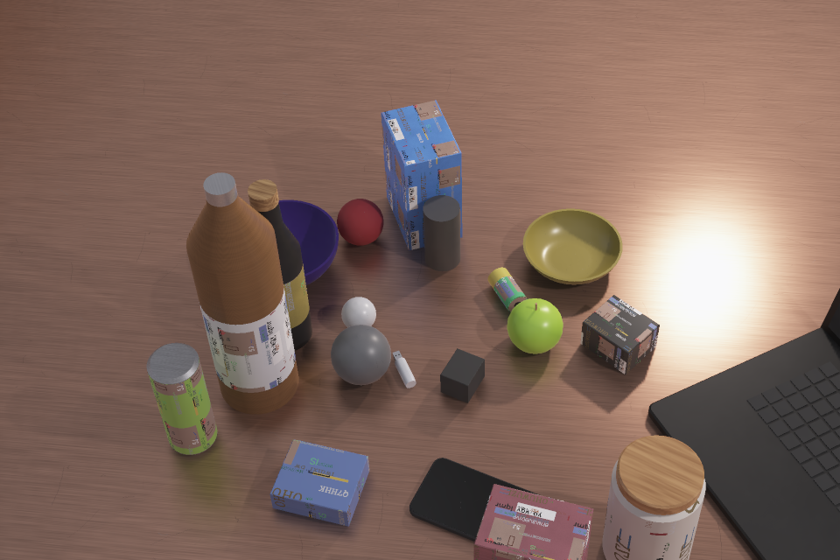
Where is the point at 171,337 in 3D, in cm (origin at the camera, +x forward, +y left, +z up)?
(152.0, 28.7, -6.6)

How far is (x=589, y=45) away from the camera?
6.058 ft

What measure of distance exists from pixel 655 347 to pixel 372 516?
15.01 inches

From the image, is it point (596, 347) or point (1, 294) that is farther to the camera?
point (1, 294)

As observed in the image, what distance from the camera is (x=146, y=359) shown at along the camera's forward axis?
1.500 meters

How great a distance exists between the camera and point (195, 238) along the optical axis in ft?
4.183

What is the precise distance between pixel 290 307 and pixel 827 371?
592 millimetres

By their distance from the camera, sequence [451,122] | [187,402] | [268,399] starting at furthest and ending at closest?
1. [451,122]
2. [268,399]
3. [187,402]

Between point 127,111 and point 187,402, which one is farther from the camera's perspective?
point 127,111

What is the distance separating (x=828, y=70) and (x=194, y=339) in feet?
3.059

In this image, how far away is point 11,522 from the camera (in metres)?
1.363

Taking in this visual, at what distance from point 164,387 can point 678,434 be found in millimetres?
538

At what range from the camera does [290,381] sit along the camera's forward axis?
1.437 metres

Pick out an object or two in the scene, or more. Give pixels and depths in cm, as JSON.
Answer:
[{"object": "block", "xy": [462, 375], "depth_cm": 143.0}, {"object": "bowl", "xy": [572, 246], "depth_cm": 158.9}]

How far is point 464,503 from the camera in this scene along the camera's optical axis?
53.23 inches

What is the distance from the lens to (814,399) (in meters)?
1.419

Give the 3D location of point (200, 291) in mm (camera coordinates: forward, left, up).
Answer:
(1313, 219, -12)

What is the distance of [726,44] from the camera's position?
1.838 m
